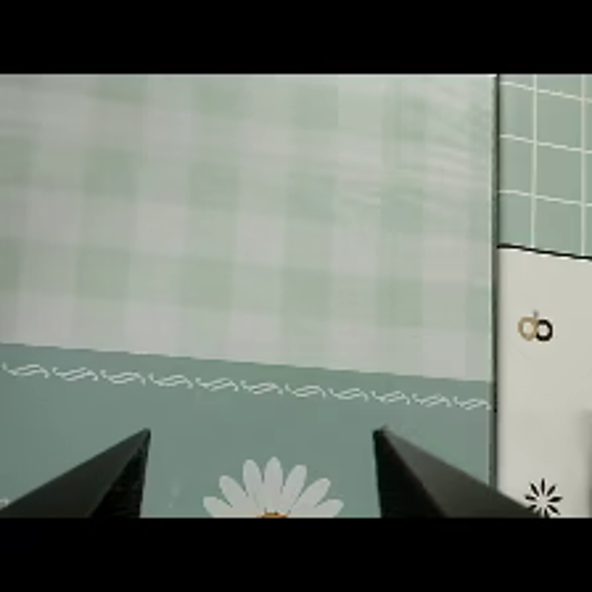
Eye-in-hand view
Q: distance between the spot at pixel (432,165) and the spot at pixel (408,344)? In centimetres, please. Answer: Looks like 16.7 cm.
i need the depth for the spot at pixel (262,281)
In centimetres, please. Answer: The camera is 50.5 cm from the spot at pixel (262,281).
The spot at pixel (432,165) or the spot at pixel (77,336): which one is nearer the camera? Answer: Should be the spot at pixel (77,336).
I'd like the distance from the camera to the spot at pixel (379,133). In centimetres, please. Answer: It's roughly 54.2 cm from the lens.
